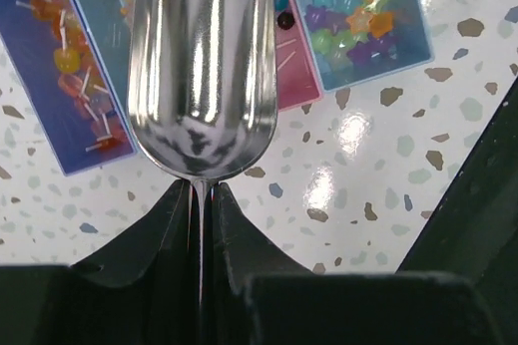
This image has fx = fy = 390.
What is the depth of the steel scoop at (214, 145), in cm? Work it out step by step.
Real size: about 4.4 cm
Opposite edges: (141, 145), (267, 145)
Size in the image = 267 - 141 = 126 px
Depth = focal length * real size / size in the image = 390 * 4.4 / 126 = 13.6 cm
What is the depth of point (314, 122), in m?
0.346
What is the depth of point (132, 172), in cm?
39.6
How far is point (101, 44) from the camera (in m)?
0.297
